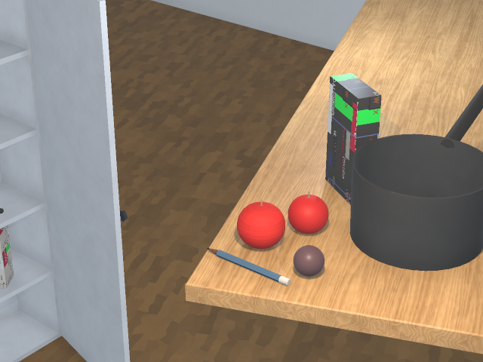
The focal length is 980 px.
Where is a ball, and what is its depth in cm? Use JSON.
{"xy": [309, 261], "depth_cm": 131.0}
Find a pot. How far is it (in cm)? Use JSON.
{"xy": [414, 219], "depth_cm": 131.1}
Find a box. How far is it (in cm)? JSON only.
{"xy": [349, 127], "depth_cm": 146.8}
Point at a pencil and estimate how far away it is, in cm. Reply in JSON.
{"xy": [251, 266], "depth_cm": 134.3}
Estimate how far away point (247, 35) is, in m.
4.897
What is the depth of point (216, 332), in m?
2.740
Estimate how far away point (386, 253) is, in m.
1.356
